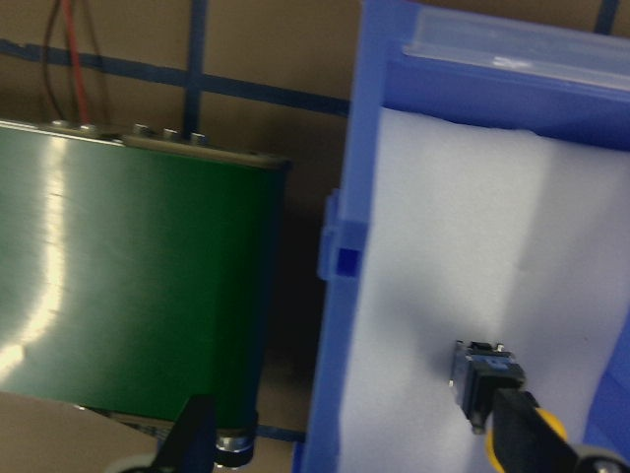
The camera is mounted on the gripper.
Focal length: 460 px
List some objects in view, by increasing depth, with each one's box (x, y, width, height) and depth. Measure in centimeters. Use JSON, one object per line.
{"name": "blue plastic bin", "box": [302, 0, 328, 473], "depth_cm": 21.3}
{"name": "green conveyor belt", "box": [0, 127, 284, 301], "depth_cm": 24.0}
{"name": "small black electronic component", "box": [450, 341, 76, 93], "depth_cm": 25.2}
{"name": "white foam sheet", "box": [340, 109, 290, 364], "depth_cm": 27.0}

